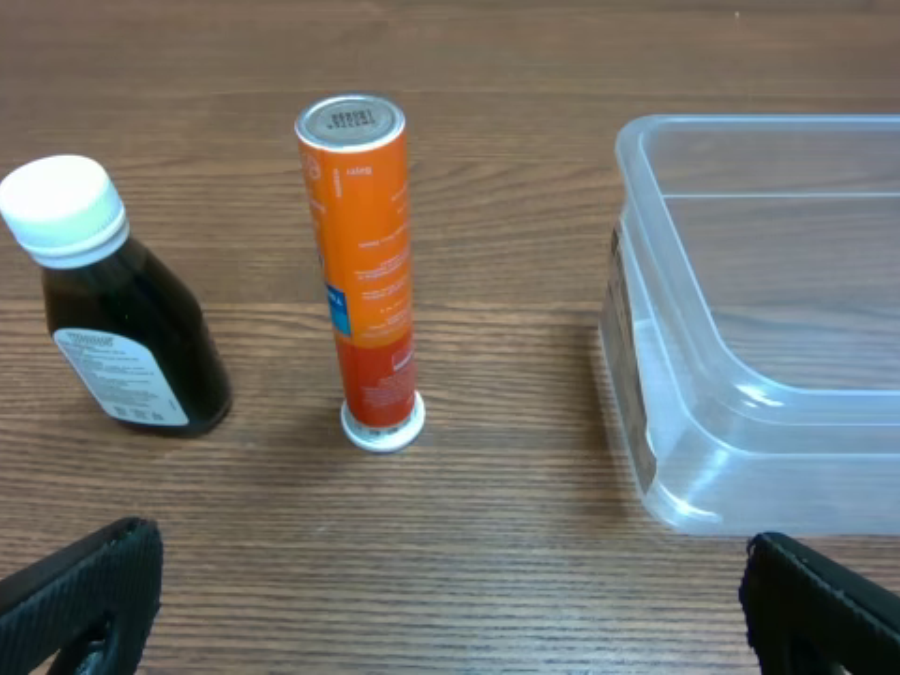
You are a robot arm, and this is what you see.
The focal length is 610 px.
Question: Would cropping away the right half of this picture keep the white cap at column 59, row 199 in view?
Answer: yes

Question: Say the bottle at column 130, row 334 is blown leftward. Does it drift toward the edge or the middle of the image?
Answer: the edge

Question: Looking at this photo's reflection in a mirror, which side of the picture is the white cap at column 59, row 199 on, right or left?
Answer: right

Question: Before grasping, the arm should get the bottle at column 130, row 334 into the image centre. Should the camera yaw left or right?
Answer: left

